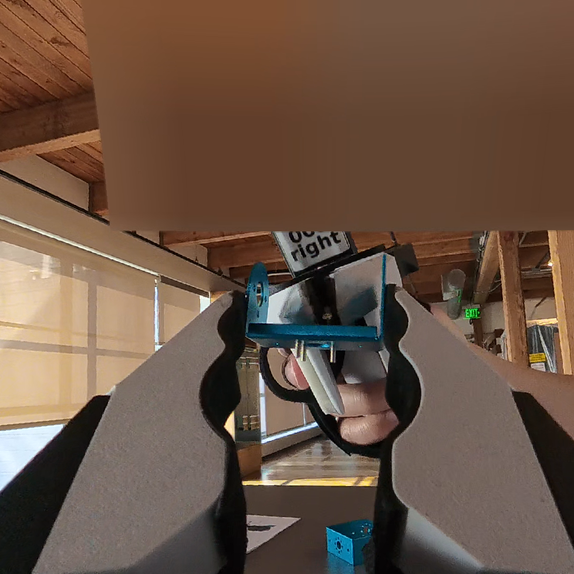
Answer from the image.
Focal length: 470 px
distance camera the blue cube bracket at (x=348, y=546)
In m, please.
0.450
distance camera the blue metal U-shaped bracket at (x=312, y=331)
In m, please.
0.142
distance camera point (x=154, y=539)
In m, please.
0.064
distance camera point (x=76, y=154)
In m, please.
4.513
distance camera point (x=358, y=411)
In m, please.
0.235
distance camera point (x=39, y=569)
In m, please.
0.062
